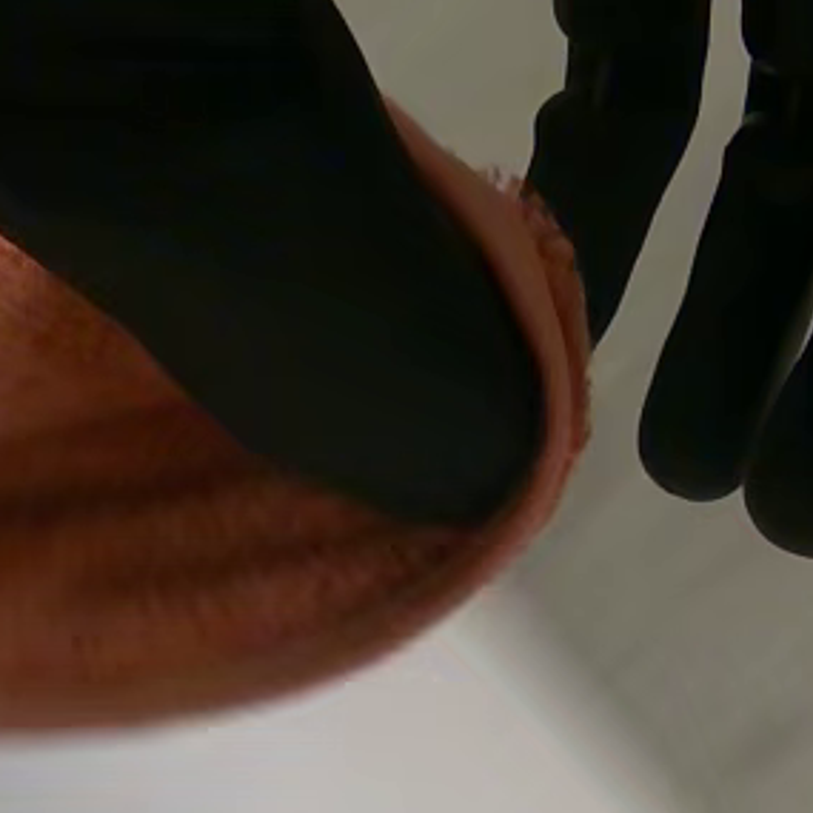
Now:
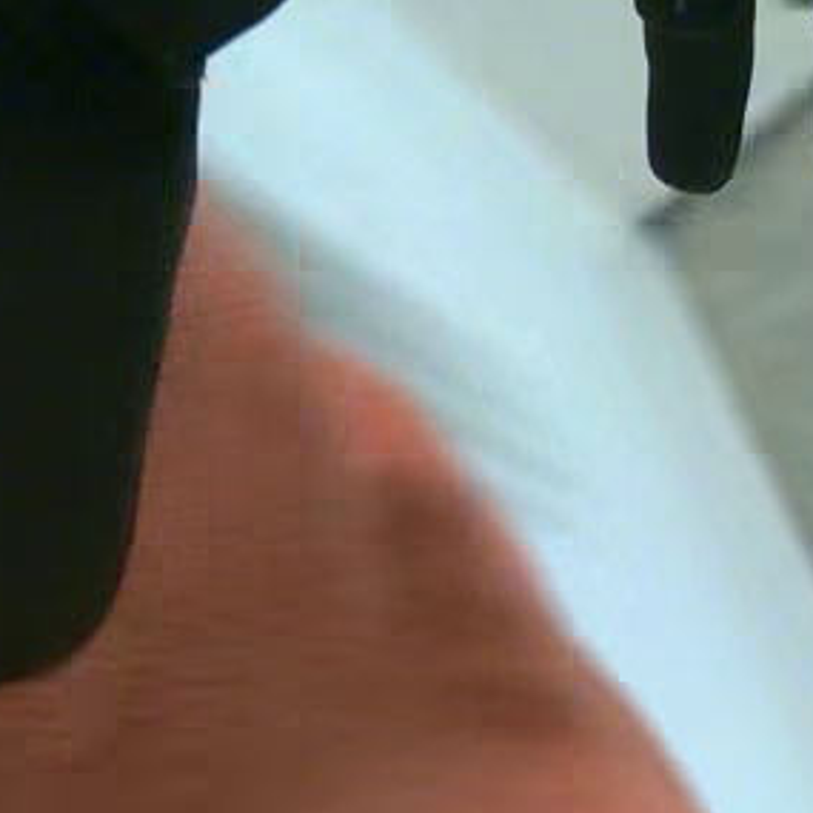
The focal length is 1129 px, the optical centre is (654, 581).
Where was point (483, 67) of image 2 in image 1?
out of view
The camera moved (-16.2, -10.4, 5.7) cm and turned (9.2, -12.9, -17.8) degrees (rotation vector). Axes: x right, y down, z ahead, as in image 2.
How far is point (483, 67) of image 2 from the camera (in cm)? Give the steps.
Match in image 1: out of view, so can't triangulate
Depth by eye ≈ 72.3 cm
